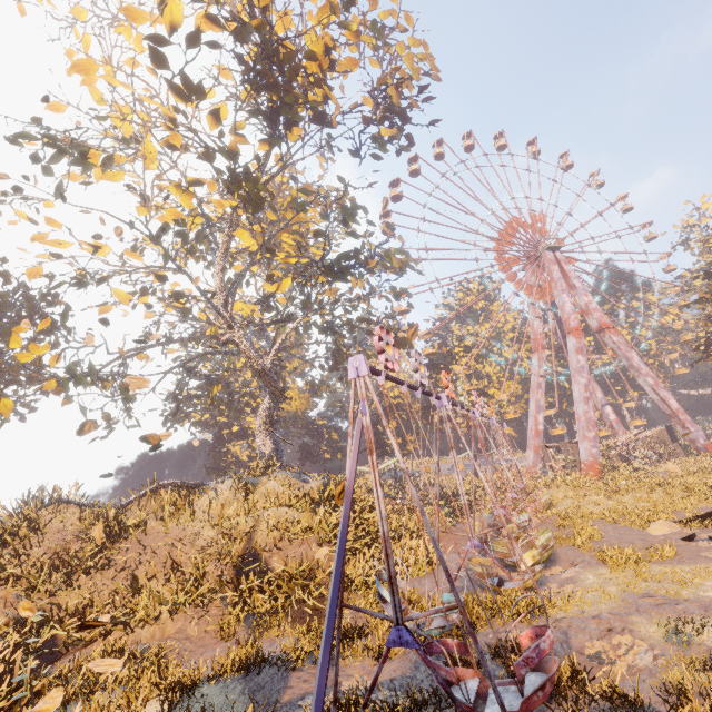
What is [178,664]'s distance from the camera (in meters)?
9.65

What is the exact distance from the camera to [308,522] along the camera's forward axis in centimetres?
1499

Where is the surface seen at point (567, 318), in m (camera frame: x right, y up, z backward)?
(23.92, 4.21, -40.19)

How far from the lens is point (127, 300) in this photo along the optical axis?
1792 cm

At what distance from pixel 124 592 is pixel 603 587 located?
15247mm

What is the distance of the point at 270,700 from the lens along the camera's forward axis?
285 inches

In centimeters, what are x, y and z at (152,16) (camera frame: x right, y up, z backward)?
(-910, 1523, -1595)

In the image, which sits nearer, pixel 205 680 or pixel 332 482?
pixel 205 680

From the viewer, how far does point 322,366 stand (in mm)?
36719

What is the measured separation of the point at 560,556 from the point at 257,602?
454 inches

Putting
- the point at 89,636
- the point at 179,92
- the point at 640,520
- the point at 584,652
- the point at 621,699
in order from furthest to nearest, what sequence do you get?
the point at 640,520, the point at 179,92, the point at 89,636, the point at 584,652, the point at 621,699

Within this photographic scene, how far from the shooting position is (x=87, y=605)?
11.8 meters

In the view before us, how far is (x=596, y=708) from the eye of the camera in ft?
19.2

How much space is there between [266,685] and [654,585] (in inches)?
410

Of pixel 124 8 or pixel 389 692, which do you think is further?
pixel 124 8

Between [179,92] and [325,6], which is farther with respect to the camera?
[179,92]

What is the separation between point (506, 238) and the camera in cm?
4569

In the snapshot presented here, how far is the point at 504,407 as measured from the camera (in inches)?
1811

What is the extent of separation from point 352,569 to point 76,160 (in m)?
15.9

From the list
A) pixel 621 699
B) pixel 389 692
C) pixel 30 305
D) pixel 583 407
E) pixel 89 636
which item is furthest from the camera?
pixel 583 407

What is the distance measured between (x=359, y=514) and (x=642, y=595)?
10212 mm

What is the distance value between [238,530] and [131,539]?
4.28 metres

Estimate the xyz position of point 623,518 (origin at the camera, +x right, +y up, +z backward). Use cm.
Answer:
(1267, -772, -1686)
